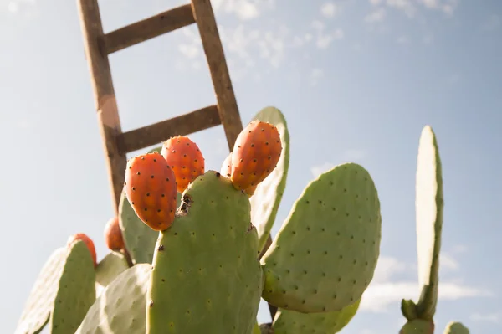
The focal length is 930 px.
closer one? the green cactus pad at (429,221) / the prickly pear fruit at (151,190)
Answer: The prickly pear fruit, by the look of it.
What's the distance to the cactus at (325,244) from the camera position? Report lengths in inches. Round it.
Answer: Looks like 43 inches.
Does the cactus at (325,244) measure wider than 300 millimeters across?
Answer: No
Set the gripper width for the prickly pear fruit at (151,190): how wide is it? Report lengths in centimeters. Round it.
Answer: Something like 5 centimeters.
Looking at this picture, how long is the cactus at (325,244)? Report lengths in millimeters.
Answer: Estimated 186 millimeters.
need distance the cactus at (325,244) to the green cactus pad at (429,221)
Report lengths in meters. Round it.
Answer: 0.30 meters or so.
